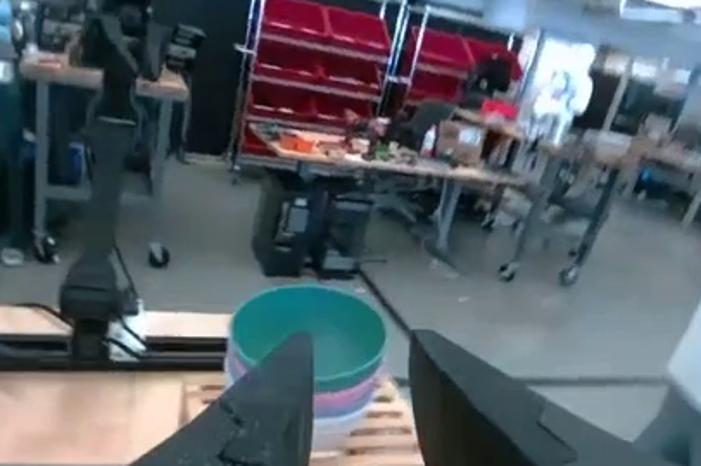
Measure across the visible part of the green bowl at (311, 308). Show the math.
Real size ~ 15.2 cm
Edge pixels: (236, 310), (383, 358)
Apparent size = sqrt((383 - 236)**2 + (358 - 310)**2) = 155 px
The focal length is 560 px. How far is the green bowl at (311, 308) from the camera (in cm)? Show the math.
Distance from the camera = focal length * real size / apparent size = 560 * 15.2 / 155 = 54.9 cm
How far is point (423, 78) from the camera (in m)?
4.640
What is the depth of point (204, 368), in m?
0.911
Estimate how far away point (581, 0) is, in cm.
523.7
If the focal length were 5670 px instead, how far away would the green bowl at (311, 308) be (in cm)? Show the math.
Distance from the camera = focal length * real size / apparent size = 5670 * 15.2 / 155 = 556.0 cm
